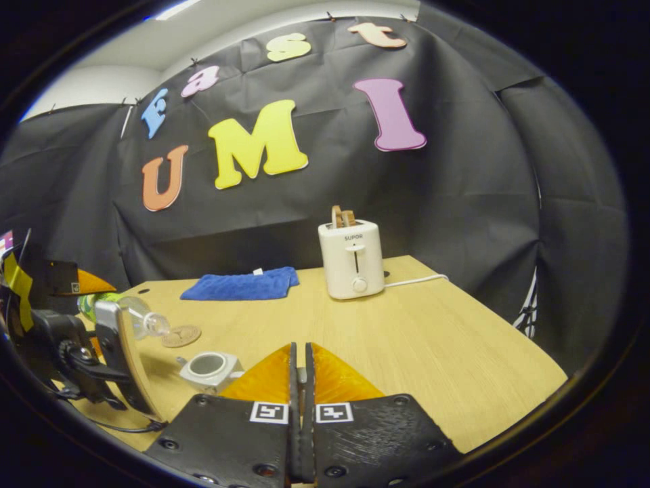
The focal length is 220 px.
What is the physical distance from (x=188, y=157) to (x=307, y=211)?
0.64 meters

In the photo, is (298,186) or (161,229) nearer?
(298,186)

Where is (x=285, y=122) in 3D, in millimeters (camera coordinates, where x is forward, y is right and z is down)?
(687, -125, -503)

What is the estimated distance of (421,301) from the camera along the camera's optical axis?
1.315 ft

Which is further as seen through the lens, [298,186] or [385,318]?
[298,186]

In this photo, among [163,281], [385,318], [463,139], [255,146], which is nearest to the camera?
[385,318]

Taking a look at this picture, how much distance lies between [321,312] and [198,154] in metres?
0.89

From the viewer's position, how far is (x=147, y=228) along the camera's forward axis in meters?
0.88

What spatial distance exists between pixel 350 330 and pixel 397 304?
0.13 m

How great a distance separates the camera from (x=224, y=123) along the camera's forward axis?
2.428 feet

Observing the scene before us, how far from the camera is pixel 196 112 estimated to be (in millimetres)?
782

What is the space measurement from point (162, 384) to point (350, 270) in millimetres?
420

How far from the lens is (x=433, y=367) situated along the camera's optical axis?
0.685ft

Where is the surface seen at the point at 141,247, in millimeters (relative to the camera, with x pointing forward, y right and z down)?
(908, -984, -13)

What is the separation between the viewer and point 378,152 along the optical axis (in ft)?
2.12

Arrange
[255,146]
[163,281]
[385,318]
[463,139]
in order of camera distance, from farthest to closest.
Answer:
[163,281] → [255,146] → [463,139] → [385,318]

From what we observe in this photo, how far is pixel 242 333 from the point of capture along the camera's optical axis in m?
0.36

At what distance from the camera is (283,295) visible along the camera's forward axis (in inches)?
20.76

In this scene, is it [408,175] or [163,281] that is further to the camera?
[163,281]

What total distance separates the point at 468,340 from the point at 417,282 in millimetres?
272

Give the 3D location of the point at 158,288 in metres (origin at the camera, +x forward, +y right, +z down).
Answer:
(0.726, -0.694, 0.195)

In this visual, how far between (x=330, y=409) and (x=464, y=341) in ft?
0.93

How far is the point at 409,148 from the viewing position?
61.8cm
